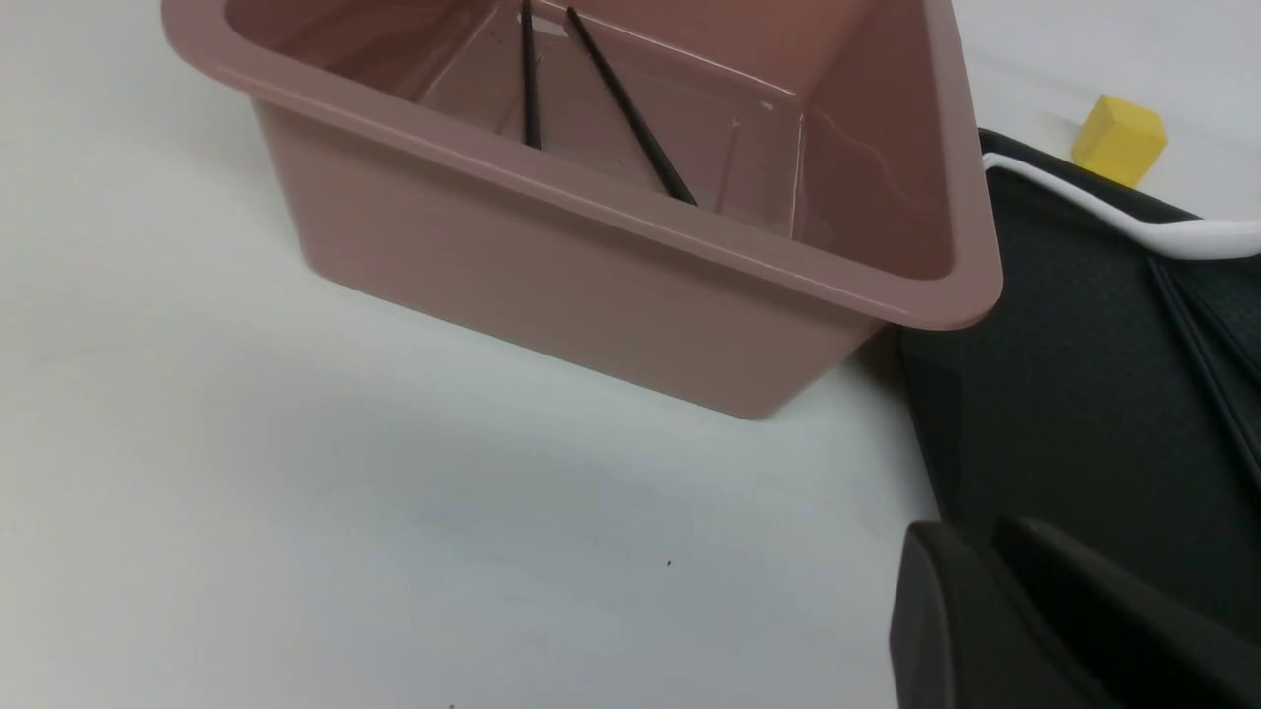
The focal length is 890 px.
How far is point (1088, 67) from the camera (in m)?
0.597
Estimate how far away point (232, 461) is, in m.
0.234
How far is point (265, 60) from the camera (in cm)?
20.7
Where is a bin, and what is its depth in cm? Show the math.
Pixel: (711, 296)
Endpoints: (290, 209), (988, 209)
Apparent size = 988 - 290 = 698 px
Real size ≈ 20.2 cm
Distance from the camera = focal length * real size / apparent size = 890 * 20.2 / 698 = 25.8 cm
